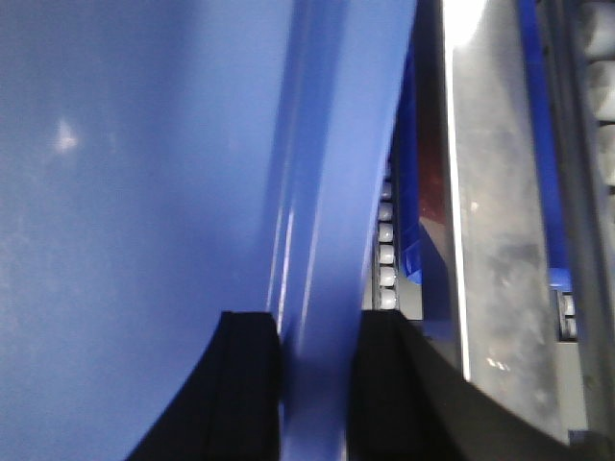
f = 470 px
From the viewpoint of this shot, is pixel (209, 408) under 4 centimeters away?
No.
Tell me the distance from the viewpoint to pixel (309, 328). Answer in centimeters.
10.7 centimeters.
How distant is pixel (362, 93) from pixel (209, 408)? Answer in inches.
3.1 inches.
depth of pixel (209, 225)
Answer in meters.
0.170 meters.
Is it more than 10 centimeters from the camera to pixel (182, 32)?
Yes.
